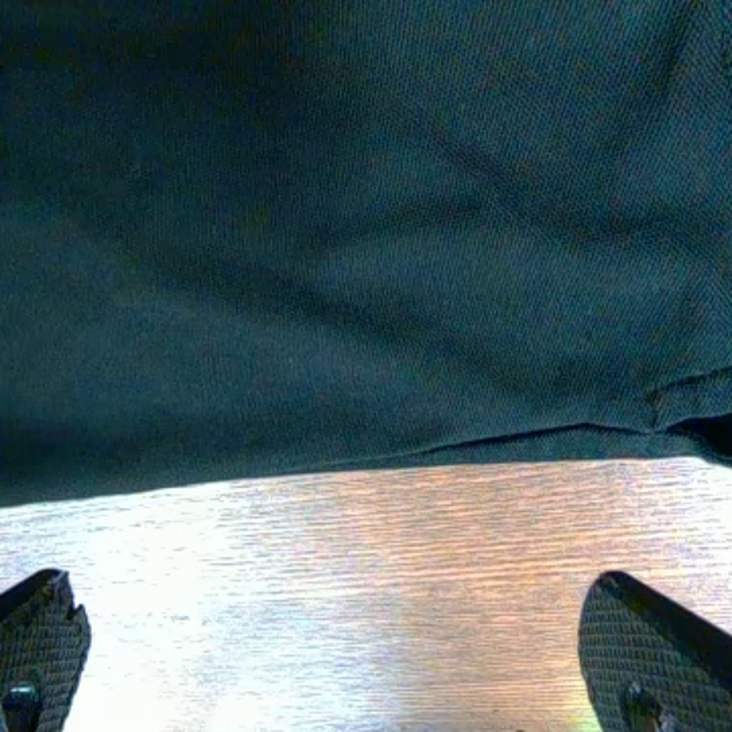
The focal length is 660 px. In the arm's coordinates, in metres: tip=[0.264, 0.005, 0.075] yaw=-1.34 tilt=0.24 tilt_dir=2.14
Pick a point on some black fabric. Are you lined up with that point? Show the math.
Black fabric: pixel (139, 245)
Spot straight below the gripper: (407, 346)
Offset right in the image ~ -0.071 m
Offset up in the image ~ 0.020 m
Image right, in the arm's axes = (cos(yaw), sin(yaw)) = (cos(-1.34), sin(-1.34)) = (0.229, -0.973)
Image up, in the arm's axes = (-sin(yaw), cos(yaw)) = (0.973, 0.229)
Move = offset right * image right + offset up * image up = -0.071 * (0.229, -0.973) + 0.020 * (0.973, 0.229) = (0.003, 0.074) m
Target = tip + move = (0.264, 0.005) + (0.003, 0.074) = (0.267, 0.079) m
Length of the move = sqrt(0.003**2 + 0.074**2) = 0.074 m
Lined up (within 0.02 m)? 0.074 >= 0.02, so no
